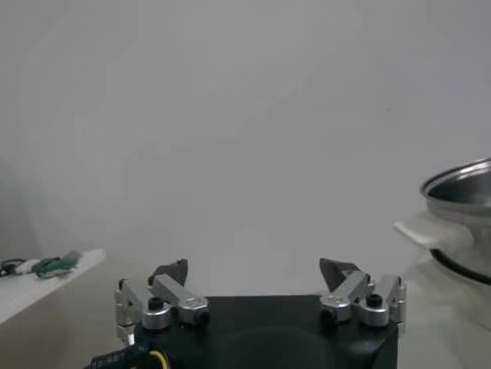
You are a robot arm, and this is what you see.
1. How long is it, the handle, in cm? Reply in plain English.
It's 7.3 cm long.
